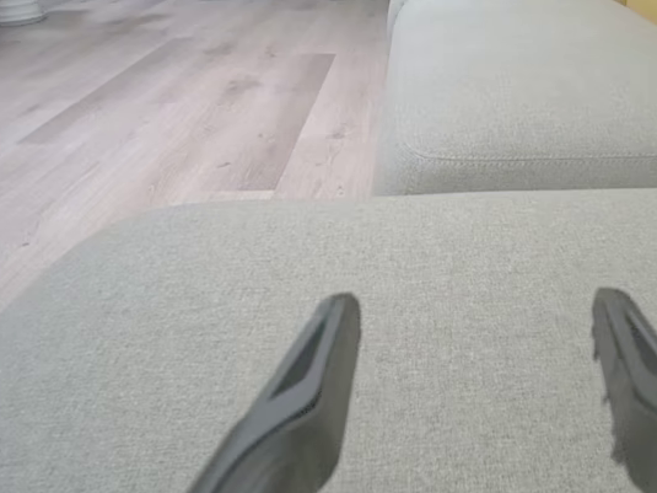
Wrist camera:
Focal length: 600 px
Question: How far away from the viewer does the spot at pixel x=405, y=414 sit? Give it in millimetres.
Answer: 278 millimetres.

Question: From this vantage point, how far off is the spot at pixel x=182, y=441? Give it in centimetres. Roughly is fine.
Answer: 29 centimetres.

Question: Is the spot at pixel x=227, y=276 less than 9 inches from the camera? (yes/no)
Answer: No.

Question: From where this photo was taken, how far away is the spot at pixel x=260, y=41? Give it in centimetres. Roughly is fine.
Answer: 269 centimetres.

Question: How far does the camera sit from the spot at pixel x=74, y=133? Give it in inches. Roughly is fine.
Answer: 71 inches.

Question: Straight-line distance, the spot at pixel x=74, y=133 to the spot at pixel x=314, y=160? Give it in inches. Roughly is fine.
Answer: 28 inches.

